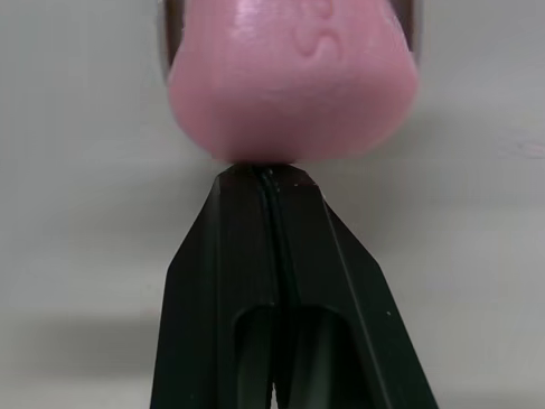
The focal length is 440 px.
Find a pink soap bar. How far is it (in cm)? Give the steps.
Location: (283, 7)
Opposite edges: (184, 17), (396, 17)
Size in pixels = 396 − 184 = 212 px
Real size ≈ 3.7 cm
Depth = focal length × real size / size in pixels = 440 × 3.7 / 212 = 7.7 cm
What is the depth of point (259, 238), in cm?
6.5
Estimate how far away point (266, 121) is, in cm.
7.5
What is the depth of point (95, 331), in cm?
10.7
